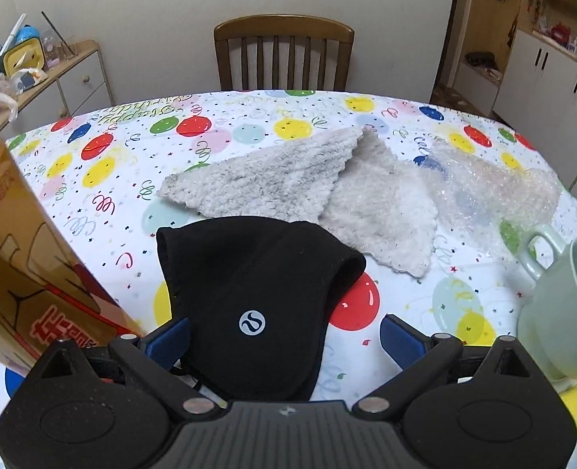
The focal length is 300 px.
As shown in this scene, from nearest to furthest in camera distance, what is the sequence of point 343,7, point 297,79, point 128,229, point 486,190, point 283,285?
1. point 283,285
2. point 128,229
3. point 486,190
4. point 343,7
5. point 297,79

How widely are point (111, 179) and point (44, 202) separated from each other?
8.8 centimetres

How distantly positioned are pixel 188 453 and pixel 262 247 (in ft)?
0.453

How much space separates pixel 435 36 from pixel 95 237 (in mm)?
1227

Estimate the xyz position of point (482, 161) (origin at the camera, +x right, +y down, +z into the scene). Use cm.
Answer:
(22.6, -8.8, 28.8)

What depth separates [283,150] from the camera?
0.234m

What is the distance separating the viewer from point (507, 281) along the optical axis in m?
0.191

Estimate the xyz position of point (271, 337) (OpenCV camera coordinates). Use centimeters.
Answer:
(-0.8, 5.1, 14.1)

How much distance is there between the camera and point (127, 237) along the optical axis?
0.692ft

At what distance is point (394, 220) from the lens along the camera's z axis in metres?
0.221

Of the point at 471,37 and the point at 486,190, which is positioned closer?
the point at 486,190

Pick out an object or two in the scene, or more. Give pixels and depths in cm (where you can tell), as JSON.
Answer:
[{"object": "black face mask", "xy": [257, 299], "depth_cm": 15.2}, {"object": "grey fluffy cloth", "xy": [302, 184], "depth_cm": 23.0}, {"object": "drink bottle", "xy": [15, 236]}]

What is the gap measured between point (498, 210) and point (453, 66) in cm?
288.3

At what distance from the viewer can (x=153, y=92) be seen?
3.094 feet

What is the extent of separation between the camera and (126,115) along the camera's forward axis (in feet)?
1.152

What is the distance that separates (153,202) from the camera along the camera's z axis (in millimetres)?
236

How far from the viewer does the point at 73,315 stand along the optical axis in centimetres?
9.3

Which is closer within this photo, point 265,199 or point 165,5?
point 265,199
